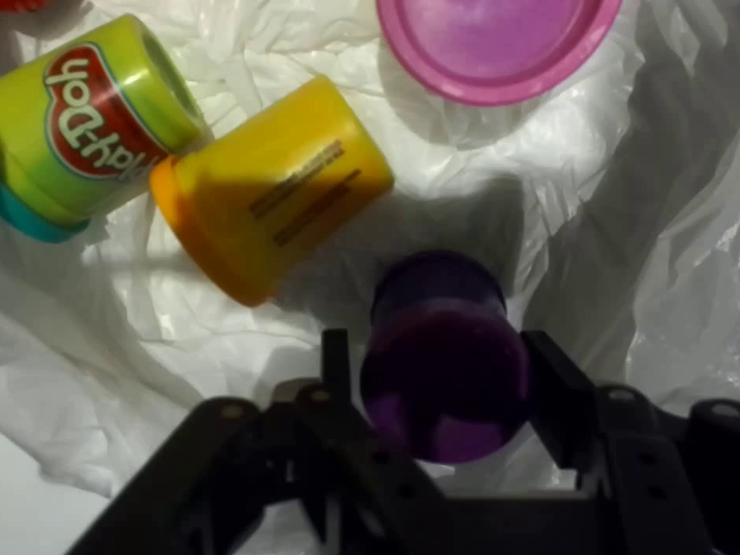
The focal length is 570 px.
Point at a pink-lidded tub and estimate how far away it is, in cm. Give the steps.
Pixel: (489, 49)
Endpoints: (393, 52), (592, 52)
Size in the image = 592 - 393 = 199 px
True size ≈ 4.2 cm
Depth = focal length · true size / size in the image = 570 · 4.2 / 199 = 12.0 cm
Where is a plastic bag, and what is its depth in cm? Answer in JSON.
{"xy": [629, 193], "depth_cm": 17.9}
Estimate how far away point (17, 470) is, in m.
0.258
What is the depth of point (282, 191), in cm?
15.1
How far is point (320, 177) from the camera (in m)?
0.152
